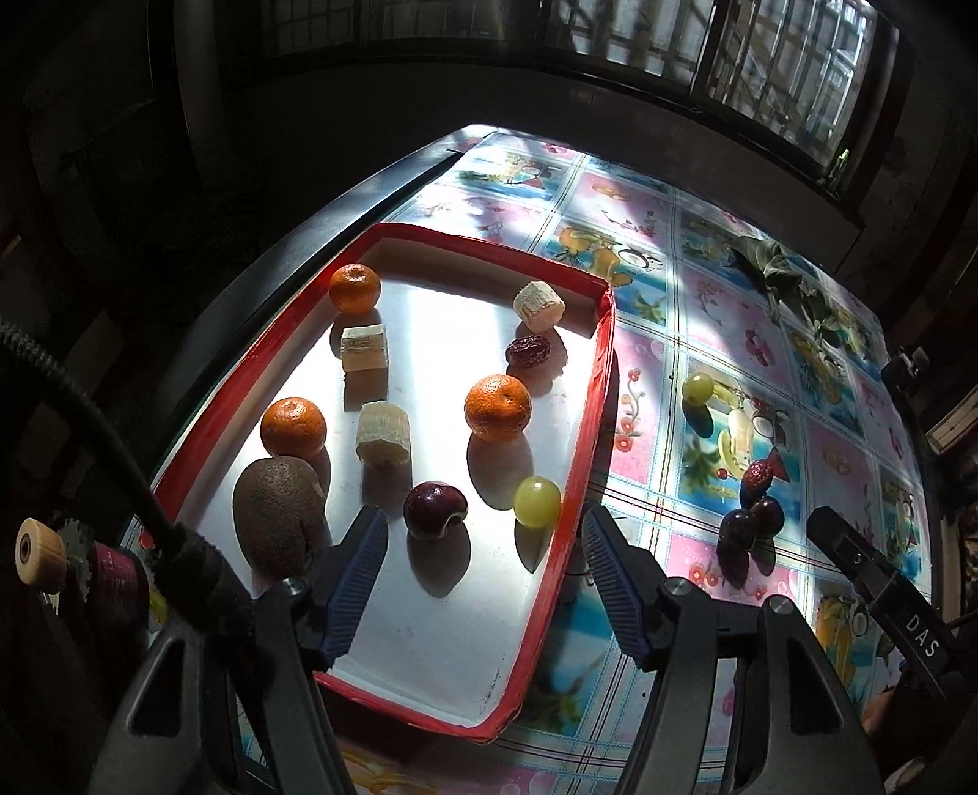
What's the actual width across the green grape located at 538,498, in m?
0.023 metres
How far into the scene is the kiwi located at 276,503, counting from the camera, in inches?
5.5 inches
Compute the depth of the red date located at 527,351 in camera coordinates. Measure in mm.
229 millimetres
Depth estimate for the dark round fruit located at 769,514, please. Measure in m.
0.180 metres
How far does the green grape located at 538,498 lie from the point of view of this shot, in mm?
176 millimetres
